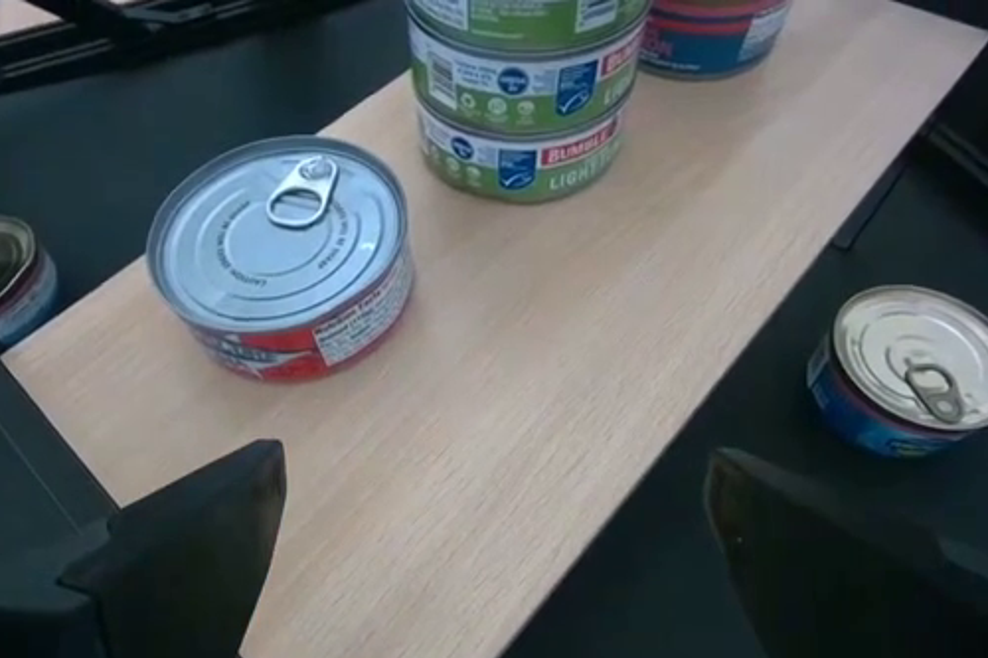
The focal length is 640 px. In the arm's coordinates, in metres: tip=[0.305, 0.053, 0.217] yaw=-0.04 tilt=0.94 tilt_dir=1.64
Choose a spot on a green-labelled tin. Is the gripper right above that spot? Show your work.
Green-labelled tin: at (510, 95)
Where the gripper would land: (519, 582)
Offset right in the picture ≈ 0.008 m
Offset up in the picture ≈ 0.142 m
Picture right, in the arm's axes = (cos(yaw), sin(yaw)) = (cos(-0.04), sin(-0.04)) = (0.999, -0.040)
Picture up, in the arm's axes = (-sin(yaw), cos(yaw)) = (0.040, 0.999)
Move = offset right * picture right + offset up * picture up = 0.008 * (0.999, -0.040) + 0.142 * (0.040, 0.999) = (0.014, 0.142) m
Goal = tip + move = (0.305, 0.053) + (0.014, 0.142) = (0.319, 0.195) m
Length of the move = sqrt(0.014^2 + 0.142^2) = 0.143 m
Lined up (within 0.02 m)? 0.143 >= 0.02, so no
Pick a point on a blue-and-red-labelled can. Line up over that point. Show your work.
Blue-and-red-labelled can: at (708, 38)
Where the gripper would land: (519, 582)
Offset right in the picture ≈ 0.093 m
Offset up in the picture ≈ 0.215 m
Picture right, in the arm's axes = (cos(yaw), sin(yaw)) = (cos(-0.04), sin(-0.04)) = (0.999, -0.040)
Picture up, in the arm's axes = (-sin(yaw), cos(yaw)) = (0.040, 0.999)
Move = offset right * picture right + offset up * picture up = 0.093 * (0.999, -0.040) + 0.215 * (0.040, 0.999) = (0.102, 0.211) m
Goal = tip + move = (0.305, 0.053) + (0.102, 0.211) = (0.407, 0.264) m
Length of the move = sqrt(0.102^2 + 0.211^2) = 0.234 m
Lined up before the move (within 0.02 m)? 0.234 >= 0.02, so no
